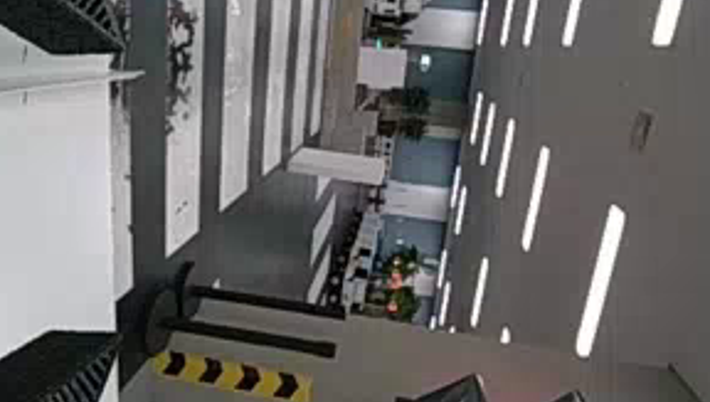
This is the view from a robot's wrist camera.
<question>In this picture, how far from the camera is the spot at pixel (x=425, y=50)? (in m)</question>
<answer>approx. 11.69 m</answer>
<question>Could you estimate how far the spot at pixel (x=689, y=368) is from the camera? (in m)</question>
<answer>approx. 2.92 m</answer>
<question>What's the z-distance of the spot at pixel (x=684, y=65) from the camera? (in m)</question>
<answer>approx. 3.40 m</answer>
